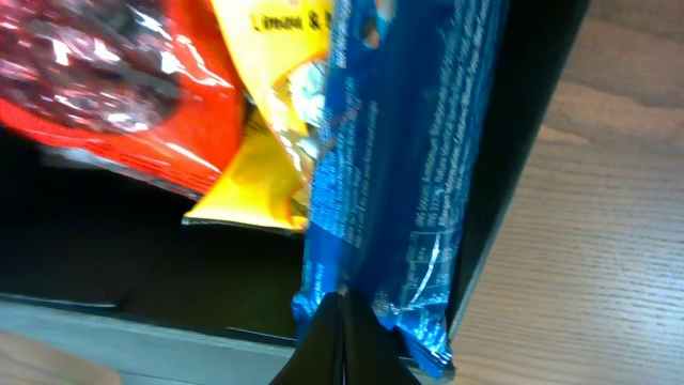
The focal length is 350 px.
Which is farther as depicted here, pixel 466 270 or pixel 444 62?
pixel 466 270

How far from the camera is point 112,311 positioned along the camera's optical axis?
0.123 m

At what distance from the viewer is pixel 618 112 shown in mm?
153

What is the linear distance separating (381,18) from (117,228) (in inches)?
5.76

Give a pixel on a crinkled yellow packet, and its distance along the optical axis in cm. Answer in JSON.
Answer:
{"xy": [257, 183], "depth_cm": 12.3}

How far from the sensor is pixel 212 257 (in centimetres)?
14.9

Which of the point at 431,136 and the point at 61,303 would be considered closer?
the point at 431,136

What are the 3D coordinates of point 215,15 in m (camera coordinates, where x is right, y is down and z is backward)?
(-0.039, -0.055, -0.108)

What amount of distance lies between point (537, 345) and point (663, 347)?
0.073m

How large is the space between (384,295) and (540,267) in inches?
5.49

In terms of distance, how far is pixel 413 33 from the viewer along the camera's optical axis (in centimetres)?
7.5

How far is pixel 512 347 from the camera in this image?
8.82 inches

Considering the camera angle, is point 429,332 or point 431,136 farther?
point 429,332

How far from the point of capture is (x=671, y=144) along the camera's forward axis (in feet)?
0.517

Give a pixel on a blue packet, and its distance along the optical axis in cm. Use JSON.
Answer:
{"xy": [395, 160], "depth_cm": 8.7}

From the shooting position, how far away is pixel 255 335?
0.402 feet

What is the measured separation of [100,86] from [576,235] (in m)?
0.227

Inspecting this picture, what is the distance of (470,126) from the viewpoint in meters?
0.085

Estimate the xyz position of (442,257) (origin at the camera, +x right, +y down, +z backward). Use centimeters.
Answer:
(2.9, 1.8, -9.6)
